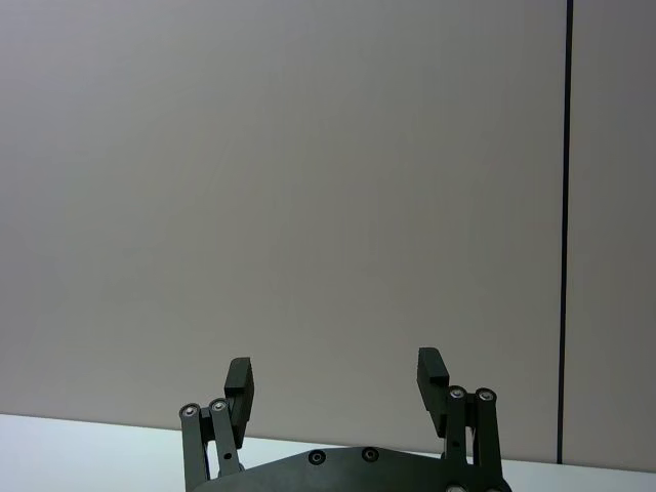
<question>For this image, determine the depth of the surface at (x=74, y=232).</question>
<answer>around 473 millimeters</answer>
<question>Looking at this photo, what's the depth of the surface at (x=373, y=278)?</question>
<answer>around 395 millimeters</answer>
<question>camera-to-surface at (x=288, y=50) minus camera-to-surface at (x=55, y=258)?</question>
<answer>around -132 millimeters</answer>
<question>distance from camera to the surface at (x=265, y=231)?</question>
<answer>around 413 millimeters</answer>
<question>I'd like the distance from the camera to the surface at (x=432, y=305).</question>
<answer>around 386 millimeters</answer>
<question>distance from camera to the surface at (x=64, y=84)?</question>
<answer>around 419 millimeters</answer>
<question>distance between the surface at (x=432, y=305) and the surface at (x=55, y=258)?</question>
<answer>around 446 millimeters</answer>
